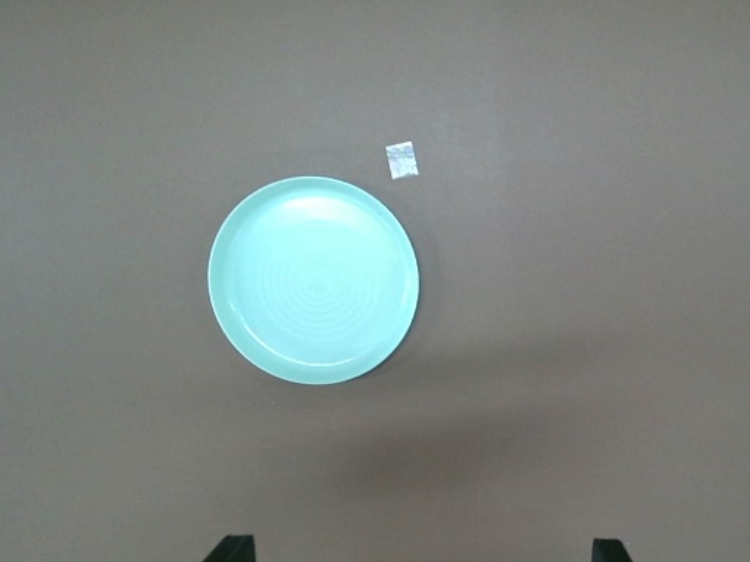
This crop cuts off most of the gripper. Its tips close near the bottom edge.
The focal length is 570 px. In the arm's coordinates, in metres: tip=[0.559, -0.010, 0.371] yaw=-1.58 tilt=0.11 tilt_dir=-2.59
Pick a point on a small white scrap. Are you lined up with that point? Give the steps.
Small white scrap: at (403, 166)
Spot straight below the gripper: (426, 330)
Gap right in the image ≈ -0.015 m
Gap up in the image ≈ 0.149 m
Image right, in the arm's axes = (cos(yaw), sin(yaw)) = (cos(-1.58), sin(-1.58)) = (-0.009, -1.000)
Image up, in the arm's axes = (-sin(yaw), cos(yaw)) = (1.000, -0.009)
Move = gap right · image right + gap up · image up = -0.015 · (-0.009, -1.000) + 0.149 · (1.000, -0.009) = (0.149, 0.014) m
New position = tip + move = (0.559, -0.010) + (0.149, 0.014) = (0.708, 0.004) m
Length of the move = √(0.149² + 0.014²) = 0.150 m
Lined up (within 0.02 m)? 0.150 ≥ 0.02, so no
